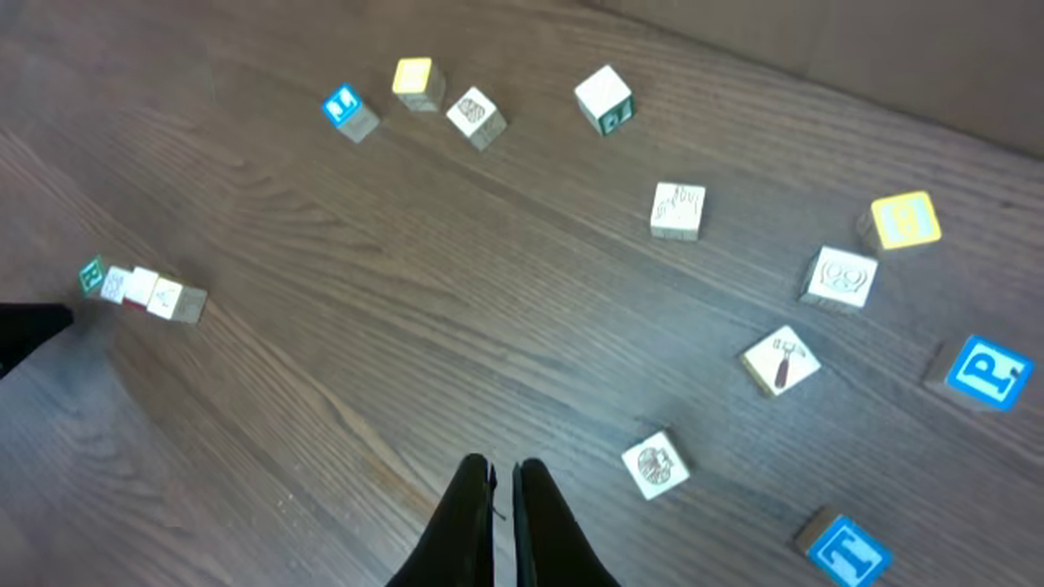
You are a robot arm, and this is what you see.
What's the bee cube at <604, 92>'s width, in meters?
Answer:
0.034 meters
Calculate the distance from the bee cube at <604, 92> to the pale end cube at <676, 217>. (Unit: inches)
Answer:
4.2 inches
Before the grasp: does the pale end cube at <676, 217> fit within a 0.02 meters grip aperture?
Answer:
no
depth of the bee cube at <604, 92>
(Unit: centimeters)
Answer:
36.9 centimeters
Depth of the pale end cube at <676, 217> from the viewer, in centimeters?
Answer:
33.7 centimeters
